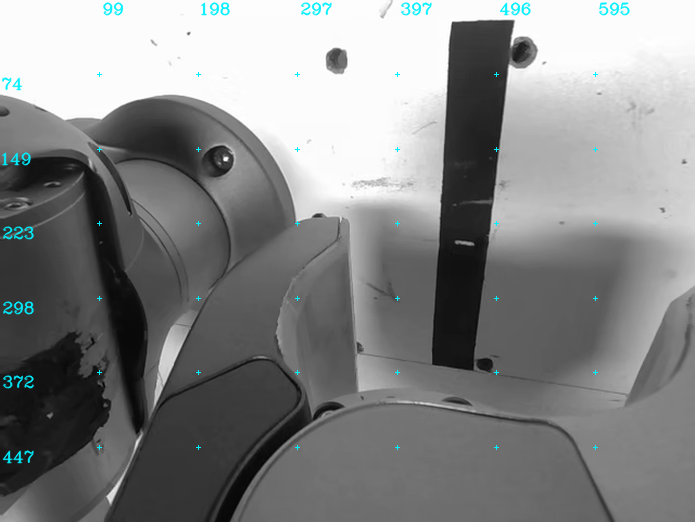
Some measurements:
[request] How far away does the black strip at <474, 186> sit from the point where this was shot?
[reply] Close to 6.5 inches.
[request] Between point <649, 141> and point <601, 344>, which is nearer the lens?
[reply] I'd say point <649, 141>.
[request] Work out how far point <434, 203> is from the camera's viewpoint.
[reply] Close to 6.8 inches.
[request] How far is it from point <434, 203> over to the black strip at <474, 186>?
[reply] Somewhere around 0.7 inches.
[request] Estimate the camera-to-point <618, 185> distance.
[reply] It's 6.0 inches away.
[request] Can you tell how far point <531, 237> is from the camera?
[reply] 6.6 inches or so.
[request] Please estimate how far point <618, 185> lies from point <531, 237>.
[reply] Just about 1.4 inches.
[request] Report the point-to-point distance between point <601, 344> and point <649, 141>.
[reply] Straight line: 3.4 inches.
